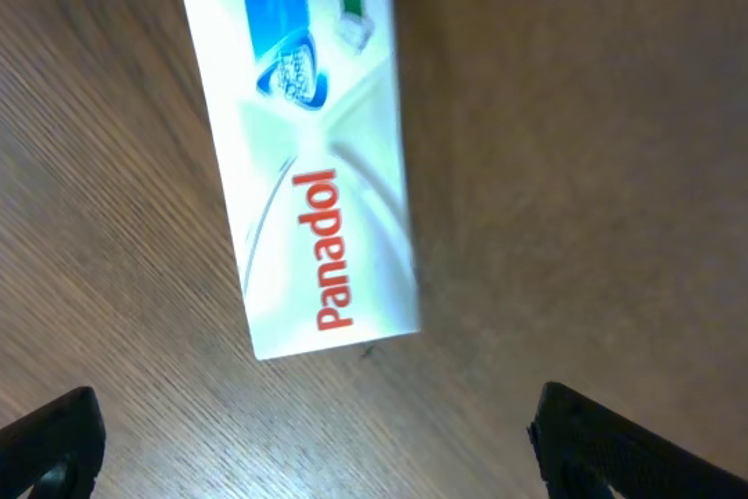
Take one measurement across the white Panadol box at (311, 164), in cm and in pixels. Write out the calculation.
Actual size ≈ 4.8 cm
Endpoints: (221, 180), (400, 149)
Size in pixels = √((400 − 221)² + (180 − 149)²) = 182 px
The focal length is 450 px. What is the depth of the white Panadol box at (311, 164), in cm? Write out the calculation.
Depth = focal length × actual size ÷ size in pixels = 450 × 4.8 ÷ 182 = 11.9 cm
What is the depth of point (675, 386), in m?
0.20
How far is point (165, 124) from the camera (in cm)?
13.6
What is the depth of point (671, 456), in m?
0.06
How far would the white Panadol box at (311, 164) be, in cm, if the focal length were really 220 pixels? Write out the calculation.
Depth = focal length × actual size ÷ size in pixels = 220 × 4.8 ÷ 182 = 5.8 cm
